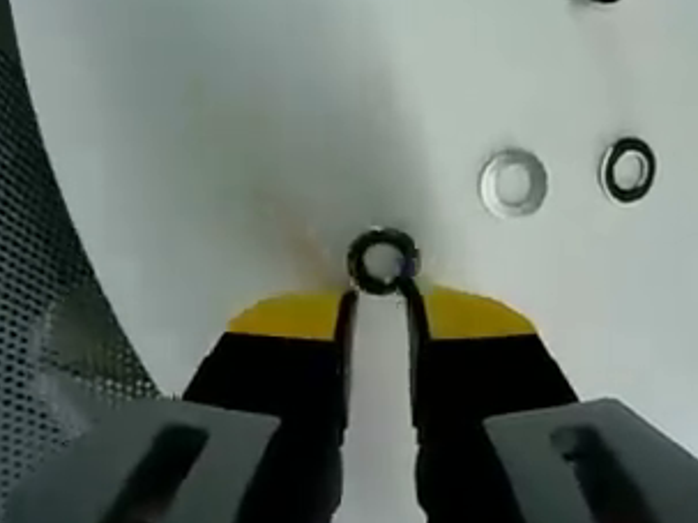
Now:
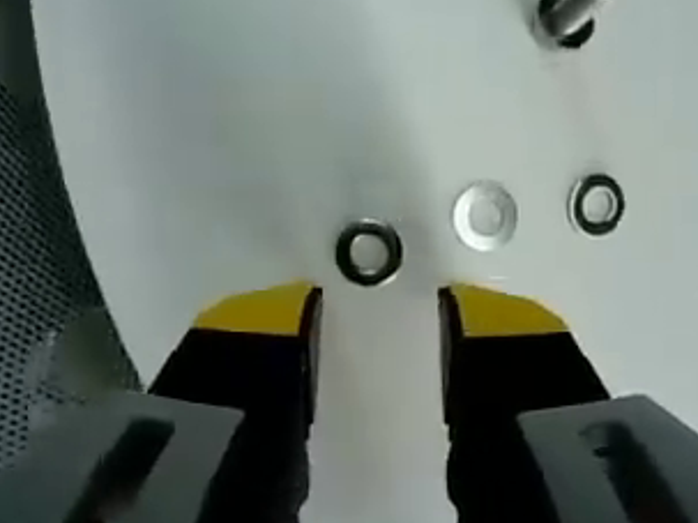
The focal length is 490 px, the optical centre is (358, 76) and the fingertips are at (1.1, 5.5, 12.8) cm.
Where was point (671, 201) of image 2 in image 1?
out of view
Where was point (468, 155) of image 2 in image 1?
[494, 121]
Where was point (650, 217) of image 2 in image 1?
[680, 182]
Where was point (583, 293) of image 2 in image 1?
[606, 266]
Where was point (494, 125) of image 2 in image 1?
[522, 87]
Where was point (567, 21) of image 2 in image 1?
out of view
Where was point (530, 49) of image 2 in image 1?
[560, 4]
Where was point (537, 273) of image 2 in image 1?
[563, 245]
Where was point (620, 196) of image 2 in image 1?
[652, 161]
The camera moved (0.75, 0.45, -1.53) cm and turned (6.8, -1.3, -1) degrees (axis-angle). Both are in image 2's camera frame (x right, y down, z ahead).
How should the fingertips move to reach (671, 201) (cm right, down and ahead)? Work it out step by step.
In image 1: out of view, so can't triangulate
Depth by eye ≈ 13.8 cm
Right of the camera ≈ 10.6 cm
Down from the camera ≈ 4.2 cm
From the fingertips = (right, down, depth) - fingertips = (10.6, 4.2, 13.8) - (1.1, 5.5, 12.8) = (9.5, -1.3, 1.0) cm
Would the fingertips close on that exact spot? no
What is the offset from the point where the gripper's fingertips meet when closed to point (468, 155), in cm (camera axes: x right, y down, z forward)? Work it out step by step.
In image 1: (494, 121)
Lens distortion: small
Without the rotation = (494, 121) rotated by (-6.8, 1.3, 1) degrees = (507, 184)
Disparity in x = 507 - 468 = 39 px
Pixels from centre = 507 - 358 = 149 px
Depth = (focal length × move right - pixels from centre × move ahead) / disparity = (490 × 0.75 - 149 × (-1.53)) / 39 = (367.5 - (-227.97)) / 39 = 595.47 / 39 = 15.3 cm
Right of the camera = (x - centre x) × depth / focal length = (468 - 358) × 15.3 / 490 = 3.4 cm
Down from the camera = (y - centre y) × depth / focal length = (155 - 76) × 15.3 / 490 = 2.5 cm
From the fingertips = (right, down, depth) - fingertips = (3.4, 2.5, 15.3) - (1.1, 5.5, 12.8) = (2.3, -3.0, 2.5) cm
Would the fingertips close on that exact spot? no
